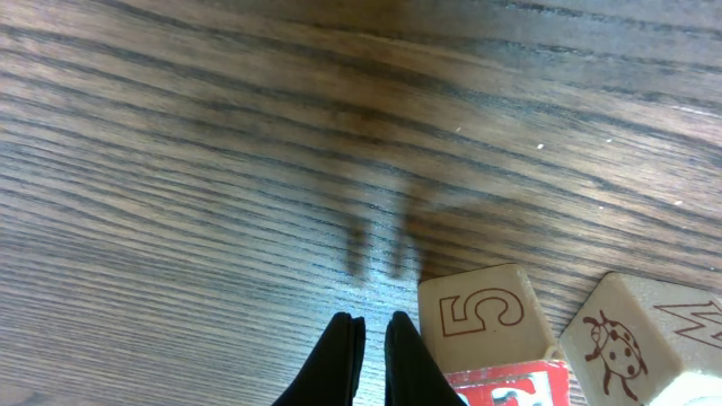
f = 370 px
1. What's the range from the camera to the ladybug located at (626, 337)?
(A) 5.9 centimetres
(B) 8.8 centimetres
B
2. What's the range from the camera to the spot at pixel (693, 56)?
(A) 11.7 centimetres
(B) 7.1 centimetres
(C) 4.4 centimetres
(D) 2.7 centimetres
B
3. What's the range from the camera to the spot at pixel (505, 300)?
(A) 4.6 centimetres
(B) 9.1 centimetres
B
